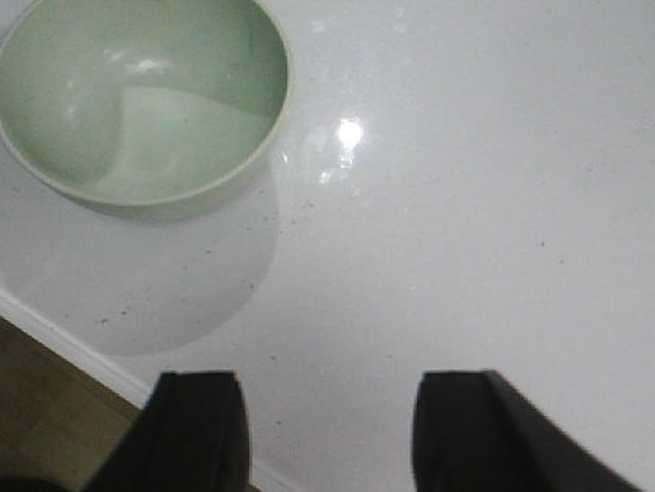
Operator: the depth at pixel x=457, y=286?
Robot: ~33.9cm
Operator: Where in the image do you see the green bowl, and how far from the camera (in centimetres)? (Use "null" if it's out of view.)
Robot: x=142, y=85, 36.1cm
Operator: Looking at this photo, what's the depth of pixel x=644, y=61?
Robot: ~40.4cm
